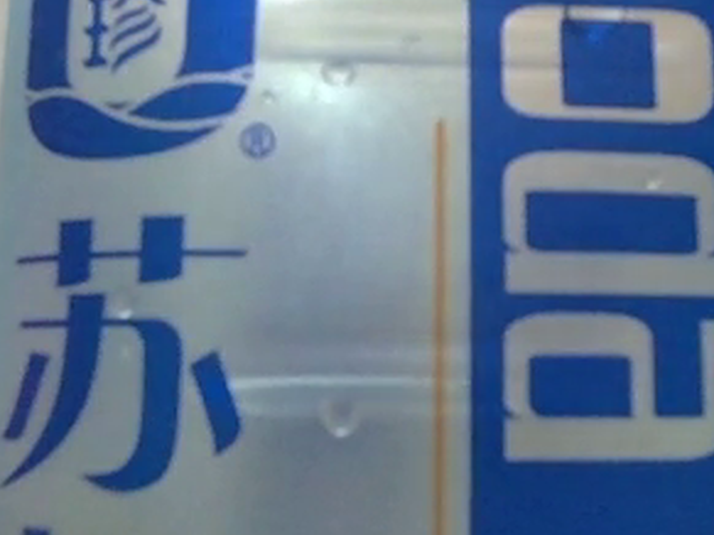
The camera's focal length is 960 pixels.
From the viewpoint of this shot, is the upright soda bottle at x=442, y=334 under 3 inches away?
Yes

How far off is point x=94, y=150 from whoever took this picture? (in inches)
Approximately 2.3 inches

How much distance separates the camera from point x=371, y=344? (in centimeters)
Approximately 5.5 centimeters

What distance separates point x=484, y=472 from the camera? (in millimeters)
Approximately 54 millimeters

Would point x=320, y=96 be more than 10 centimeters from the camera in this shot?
No

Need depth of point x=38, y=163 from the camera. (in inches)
Approximately 2.4 inches

